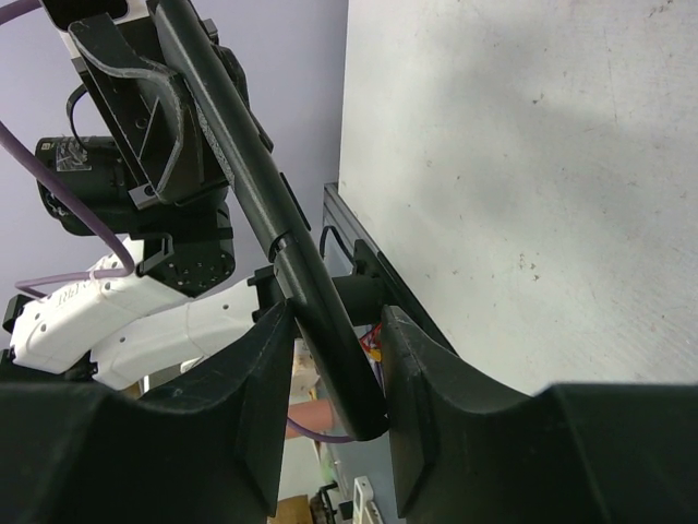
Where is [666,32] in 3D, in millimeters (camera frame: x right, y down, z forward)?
(137, -98, 182)

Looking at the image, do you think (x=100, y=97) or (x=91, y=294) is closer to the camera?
(x=100, y=97)

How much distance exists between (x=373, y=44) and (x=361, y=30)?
5.2 cm

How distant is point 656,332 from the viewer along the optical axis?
198 mm

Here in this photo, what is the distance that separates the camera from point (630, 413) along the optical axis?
0.109 ft

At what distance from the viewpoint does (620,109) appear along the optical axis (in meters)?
0.21

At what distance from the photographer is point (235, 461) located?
68 millimetres

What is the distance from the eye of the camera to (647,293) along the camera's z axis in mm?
201

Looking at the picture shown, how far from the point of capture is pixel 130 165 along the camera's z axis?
0.798 ft

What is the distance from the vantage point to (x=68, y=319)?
38.8 centimetres

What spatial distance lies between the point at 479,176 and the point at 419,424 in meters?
0.27

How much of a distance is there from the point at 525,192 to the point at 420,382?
0.23m

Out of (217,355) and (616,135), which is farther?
(616,135)

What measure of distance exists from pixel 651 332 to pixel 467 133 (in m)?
0.19

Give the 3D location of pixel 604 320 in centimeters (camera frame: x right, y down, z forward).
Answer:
(13.6, 3.2, 22.5)

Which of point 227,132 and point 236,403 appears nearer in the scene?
point 236,403

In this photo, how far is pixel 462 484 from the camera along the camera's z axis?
0.06 metres
